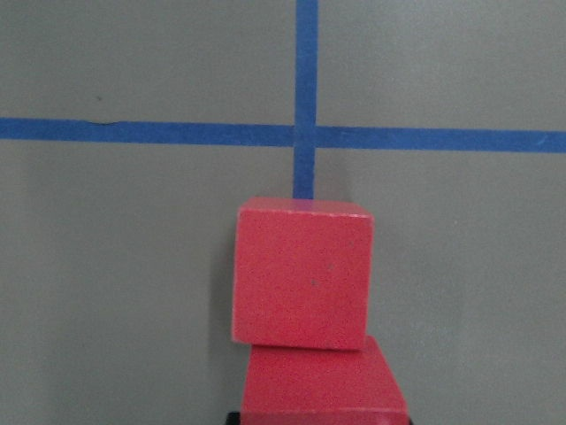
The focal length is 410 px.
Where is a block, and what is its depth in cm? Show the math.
Pixel: (303, 251)
Opposite edges: (234, 269), (369, 277)
Size in the image = √((369 − 234)² + (277 − 269)²) = 135 px
Real size ≈ 4.9 cm
Distance from the camera = focal length × real size / size in the image = 410 × 4.9 / 135 = 14.9 cm
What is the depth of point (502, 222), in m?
0.19
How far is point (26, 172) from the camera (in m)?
0.20
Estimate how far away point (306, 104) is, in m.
0.19
